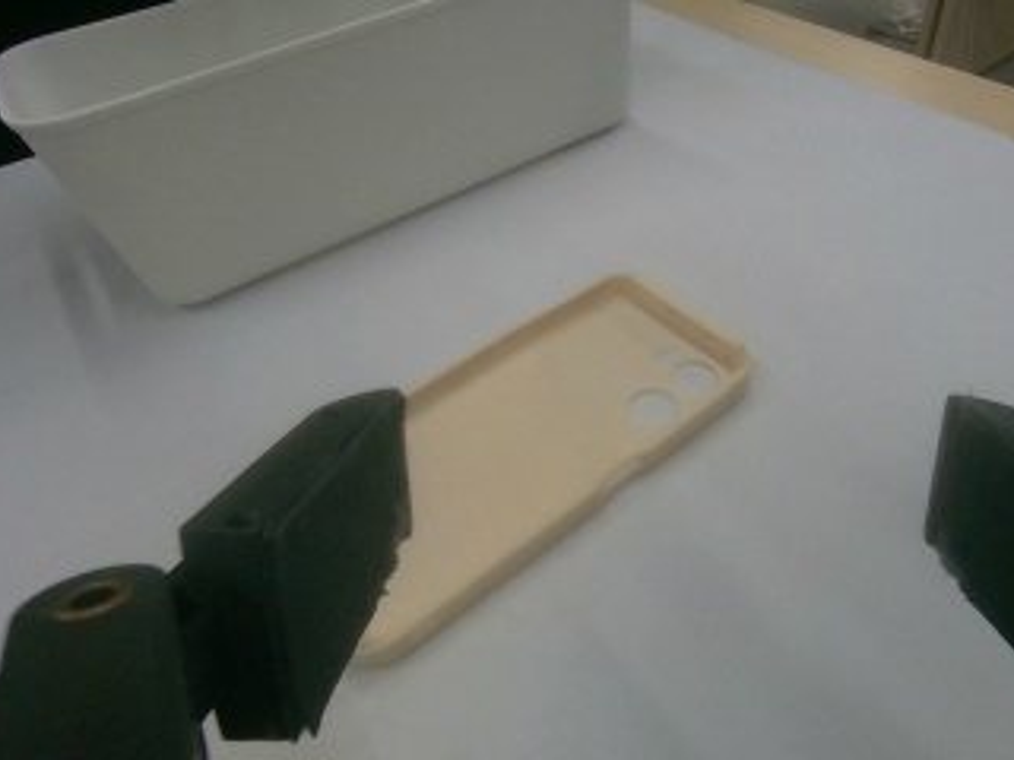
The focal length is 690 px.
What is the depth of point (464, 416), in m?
0.253
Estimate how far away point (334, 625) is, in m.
0.074
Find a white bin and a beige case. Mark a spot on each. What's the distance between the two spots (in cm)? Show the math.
White bin: pixel (242, 128), depth ≈ 27.1 cm
Beige case: pixel (584, 397), depth ≈ 25.5 cm
Offset in the image plane ≈ 17.3 cm
Depth offset = 27.1 - 25.5 = 1.6 cm
Straight-line distance = √(offset in the image plane² + depth offset²) = √(17.3² + 1.6²) = 17.4 cm
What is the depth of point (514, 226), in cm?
33.2
